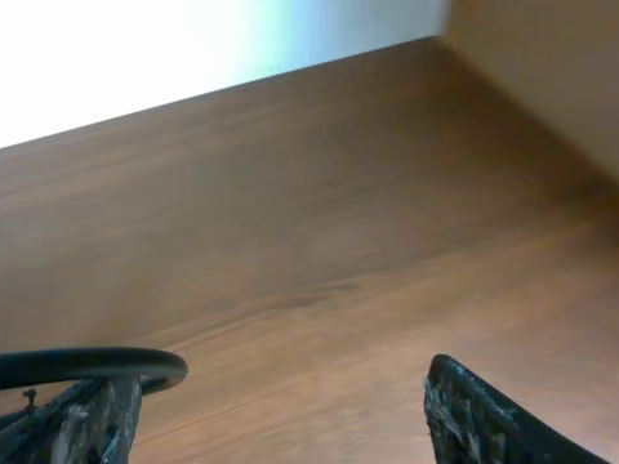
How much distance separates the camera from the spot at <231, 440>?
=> 0.359 m
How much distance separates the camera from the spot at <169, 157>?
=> 0.583 m
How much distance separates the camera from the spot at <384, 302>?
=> 0.442 m
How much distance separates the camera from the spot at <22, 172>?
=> 0.570 m
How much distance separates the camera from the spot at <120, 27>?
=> 0.552 m
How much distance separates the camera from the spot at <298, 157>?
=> 0.581 m
